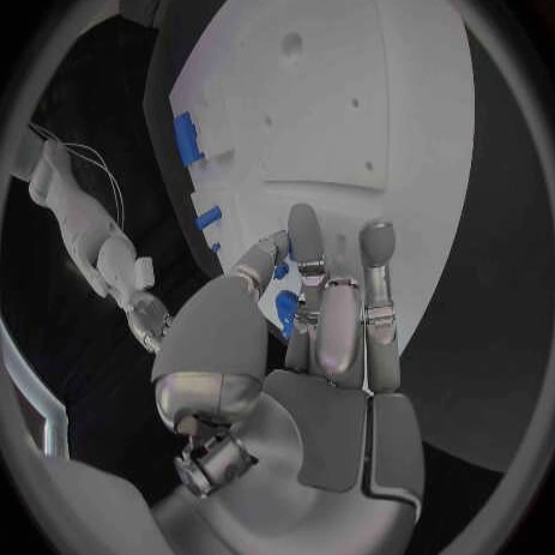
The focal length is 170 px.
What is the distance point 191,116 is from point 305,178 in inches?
7.33

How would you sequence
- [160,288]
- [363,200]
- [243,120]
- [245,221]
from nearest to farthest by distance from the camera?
[363,200] < [243,120] < [245,221] < [160,288]

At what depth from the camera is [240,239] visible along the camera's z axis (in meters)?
0.235

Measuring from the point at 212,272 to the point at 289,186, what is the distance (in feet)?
1.487

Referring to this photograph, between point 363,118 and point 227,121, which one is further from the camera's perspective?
point 227,121

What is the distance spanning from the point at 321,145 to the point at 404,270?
0.304ft

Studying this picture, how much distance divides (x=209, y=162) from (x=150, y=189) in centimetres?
109.4

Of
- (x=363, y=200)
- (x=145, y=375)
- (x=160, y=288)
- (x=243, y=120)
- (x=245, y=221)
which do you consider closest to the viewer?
(x=363, y=200)

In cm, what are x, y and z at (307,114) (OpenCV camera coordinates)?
(2.0, -8.8, 8.8)

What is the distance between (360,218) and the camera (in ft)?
0.346

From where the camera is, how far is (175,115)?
0.654 ft

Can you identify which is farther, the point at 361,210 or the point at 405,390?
the point at 405,390

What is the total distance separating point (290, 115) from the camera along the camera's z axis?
96 millimetres

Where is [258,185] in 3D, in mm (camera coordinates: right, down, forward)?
(-21, -79, 163)

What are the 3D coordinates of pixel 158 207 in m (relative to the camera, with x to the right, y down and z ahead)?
(-0.872, -0.407, 0.973)

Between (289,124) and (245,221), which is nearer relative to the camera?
(289,124)

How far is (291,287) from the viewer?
21.4cm

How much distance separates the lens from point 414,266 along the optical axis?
92 mm

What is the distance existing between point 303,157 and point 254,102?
0.205 feet

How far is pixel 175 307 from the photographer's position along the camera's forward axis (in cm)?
110.6

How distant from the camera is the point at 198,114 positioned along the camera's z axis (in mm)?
152

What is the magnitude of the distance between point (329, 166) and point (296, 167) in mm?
28

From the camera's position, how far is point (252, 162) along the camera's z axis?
151 mm
